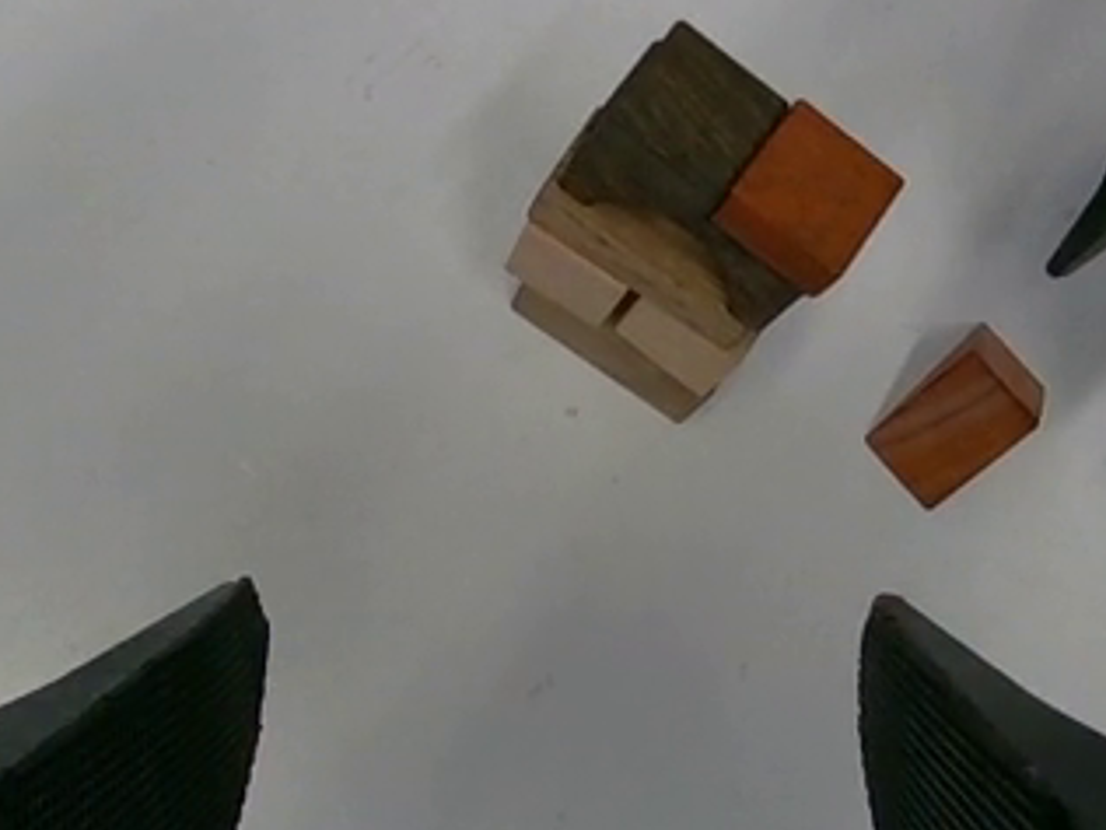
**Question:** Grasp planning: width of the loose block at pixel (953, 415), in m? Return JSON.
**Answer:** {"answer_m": 0.032}

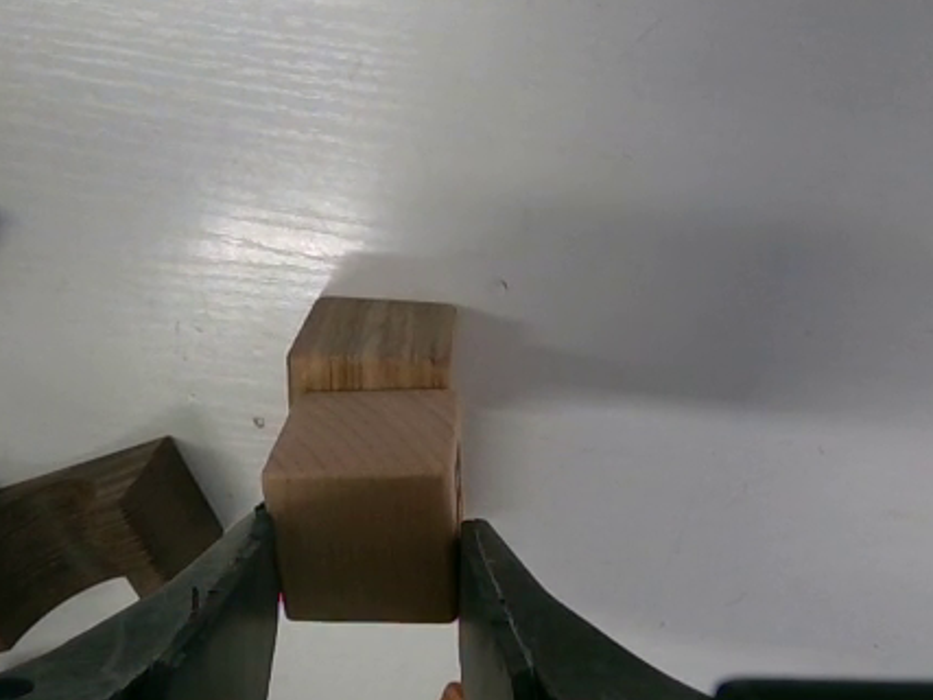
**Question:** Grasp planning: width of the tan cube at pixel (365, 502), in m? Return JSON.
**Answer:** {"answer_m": 0.030}

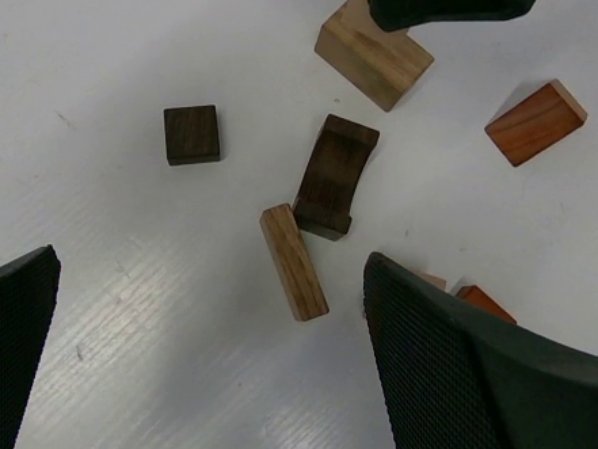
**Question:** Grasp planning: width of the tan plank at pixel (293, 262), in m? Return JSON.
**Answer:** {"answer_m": 0.018}

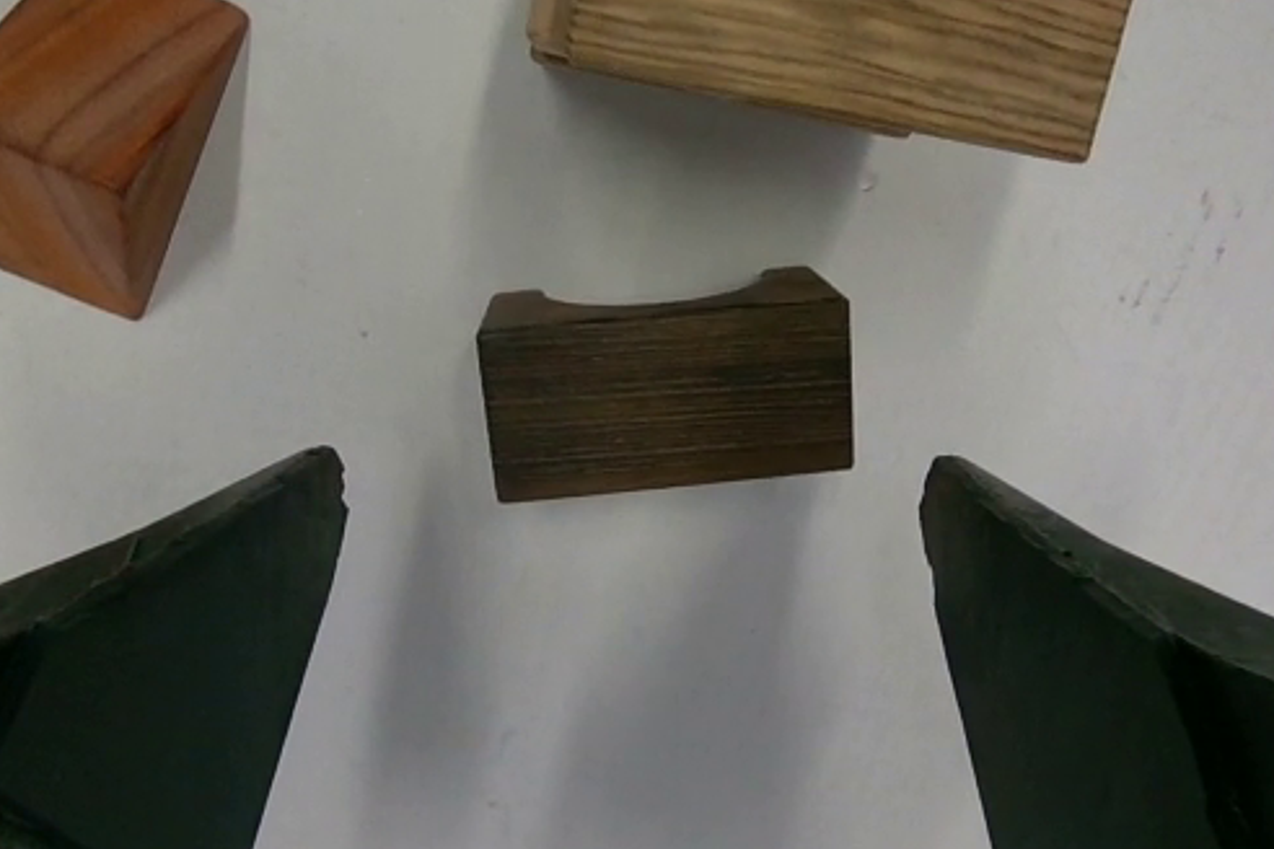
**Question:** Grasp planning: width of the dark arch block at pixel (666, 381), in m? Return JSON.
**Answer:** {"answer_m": 0.030}

